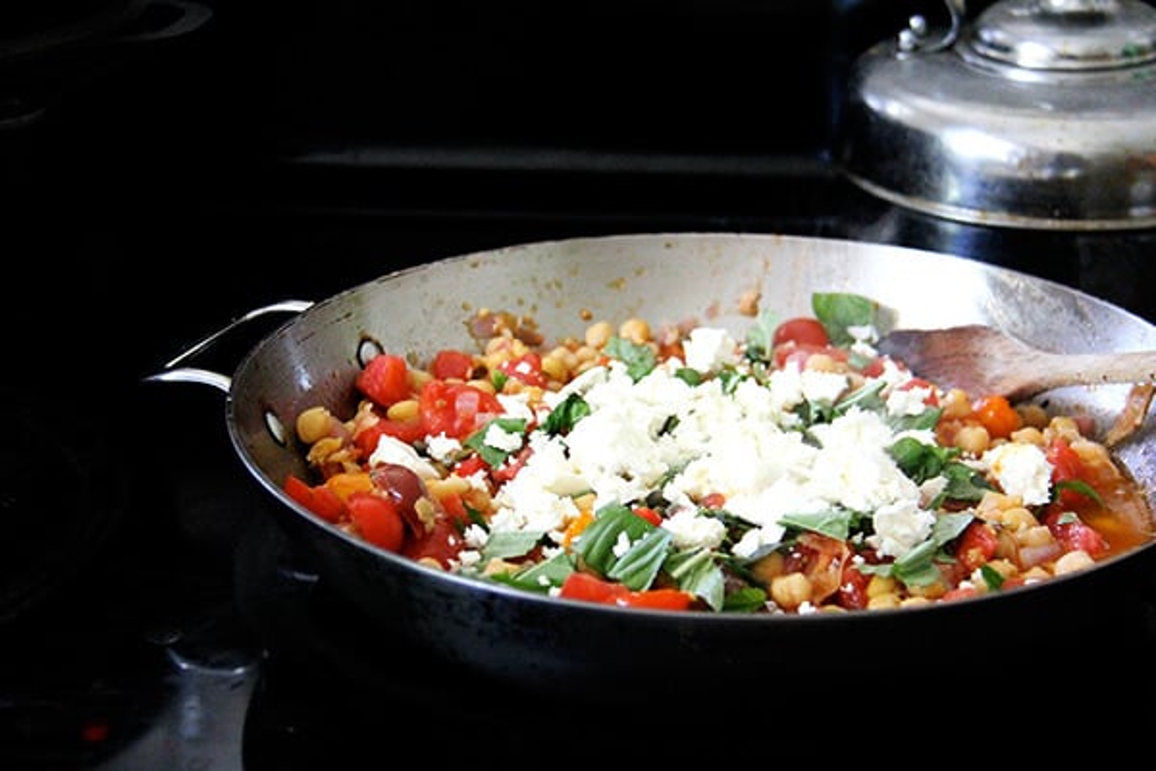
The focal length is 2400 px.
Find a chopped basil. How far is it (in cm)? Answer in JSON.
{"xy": [842, 313], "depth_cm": 90.1}
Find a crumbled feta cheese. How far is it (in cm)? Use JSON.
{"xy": [1020, 471], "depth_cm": 78.4}
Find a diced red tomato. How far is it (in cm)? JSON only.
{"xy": [621, 594], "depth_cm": 70.3}
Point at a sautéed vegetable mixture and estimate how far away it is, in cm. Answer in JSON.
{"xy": [709, 471], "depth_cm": 77.2}
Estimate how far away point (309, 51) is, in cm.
107.2
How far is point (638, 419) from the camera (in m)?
0.804
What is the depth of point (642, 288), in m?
0.923
